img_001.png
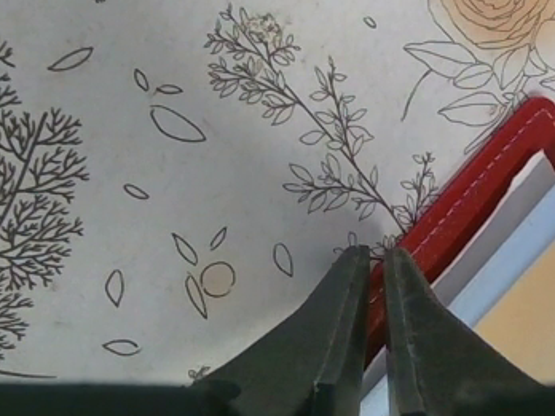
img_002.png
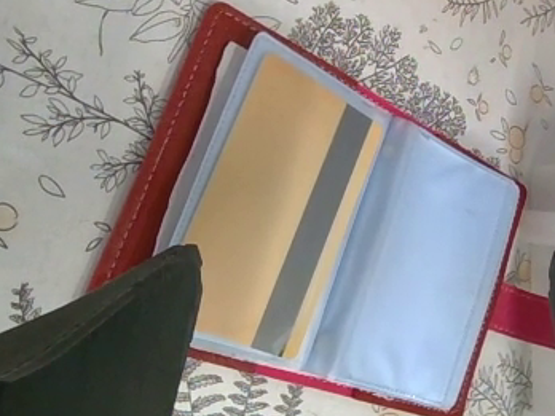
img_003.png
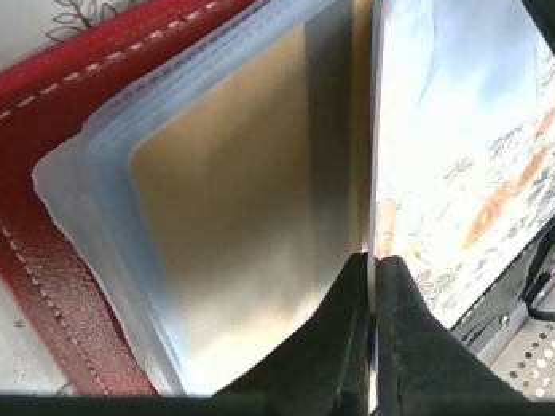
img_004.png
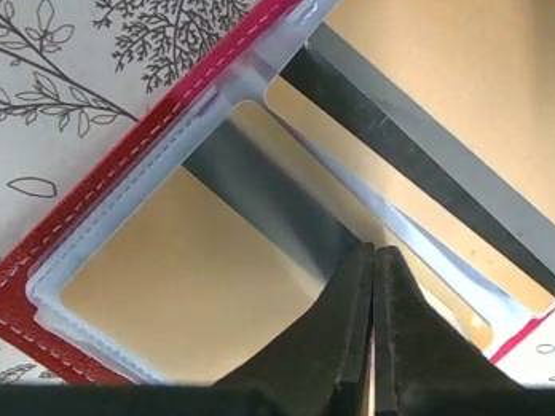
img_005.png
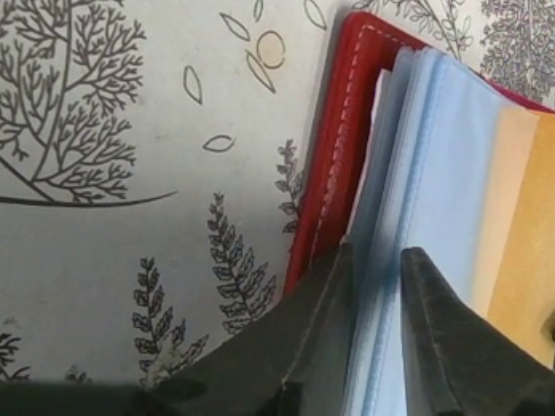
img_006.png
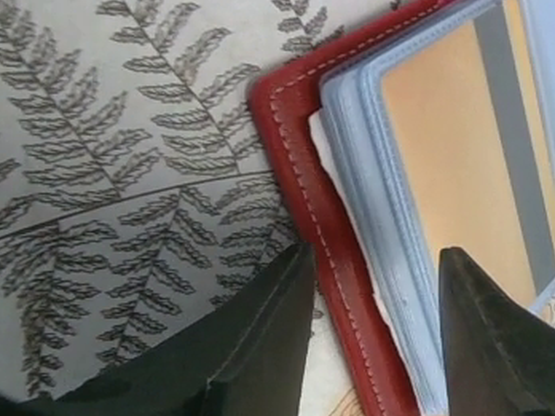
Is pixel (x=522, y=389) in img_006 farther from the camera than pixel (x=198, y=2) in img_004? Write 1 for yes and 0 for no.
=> 0
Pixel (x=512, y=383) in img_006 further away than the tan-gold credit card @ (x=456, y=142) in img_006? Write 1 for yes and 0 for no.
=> 0
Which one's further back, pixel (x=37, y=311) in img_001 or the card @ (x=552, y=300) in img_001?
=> the card @ (x=552, y=300) in img_001
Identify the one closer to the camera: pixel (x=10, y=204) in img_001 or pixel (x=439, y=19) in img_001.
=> pixel (x=10, y=204) in img_001
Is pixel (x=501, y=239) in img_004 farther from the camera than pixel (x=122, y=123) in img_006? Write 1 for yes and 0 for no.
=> 1
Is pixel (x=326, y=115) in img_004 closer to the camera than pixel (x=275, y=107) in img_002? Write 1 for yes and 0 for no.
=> 1
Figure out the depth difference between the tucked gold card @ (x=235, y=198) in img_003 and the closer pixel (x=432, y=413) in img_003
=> approx. 3 inches
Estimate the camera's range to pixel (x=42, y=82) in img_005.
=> approx. 4 inches
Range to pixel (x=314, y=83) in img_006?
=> approx. 6 inches
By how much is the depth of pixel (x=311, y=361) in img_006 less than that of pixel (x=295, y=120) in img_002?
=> 2 inches
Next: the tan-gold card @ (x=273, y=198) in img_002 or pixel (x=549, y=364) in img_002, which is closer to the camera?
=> the tan-gold card @ (x=273, y=198) in img_002
